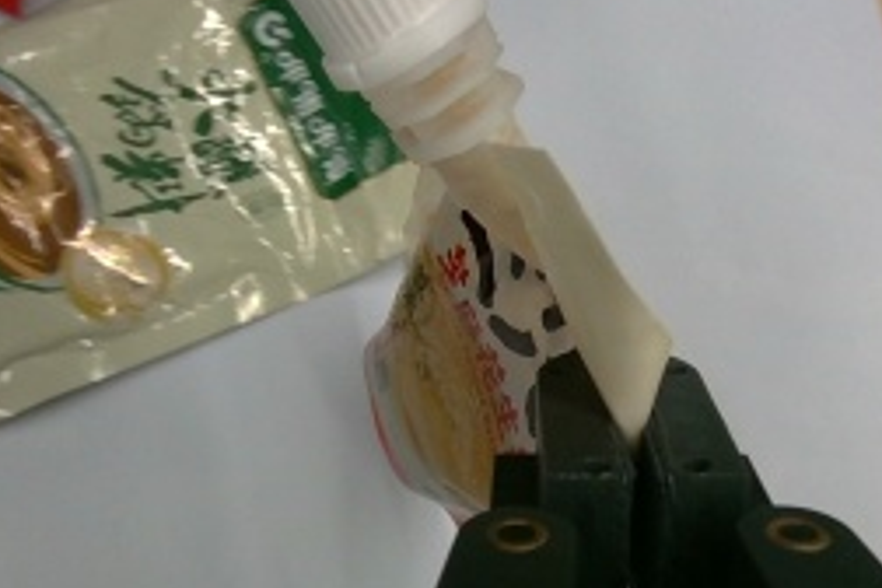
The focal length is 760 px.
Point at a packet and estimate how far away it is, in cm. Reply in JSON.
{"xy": [110, 180], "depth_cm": 23.5}
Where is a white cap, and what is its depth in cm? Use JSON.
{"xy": [390, 1], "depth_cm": 8.6}
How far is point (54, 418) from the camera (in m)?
0.231
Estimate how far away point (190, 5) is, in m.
0.256
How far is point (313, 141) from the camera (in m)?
0.263
